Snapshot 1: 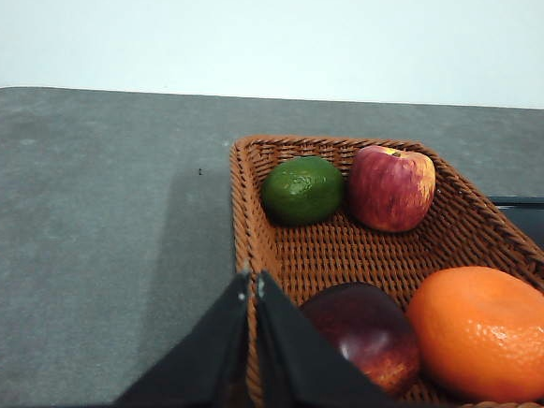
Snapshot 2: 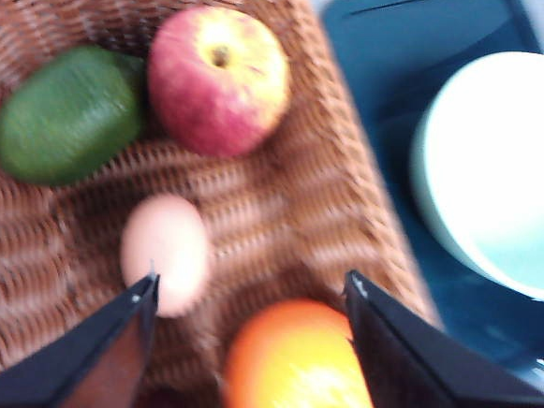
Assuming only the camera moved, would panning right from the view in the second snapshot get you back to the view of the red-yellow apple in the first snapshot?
no
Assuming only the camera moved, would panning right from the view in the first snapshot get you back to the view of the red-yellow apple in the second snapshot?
yes
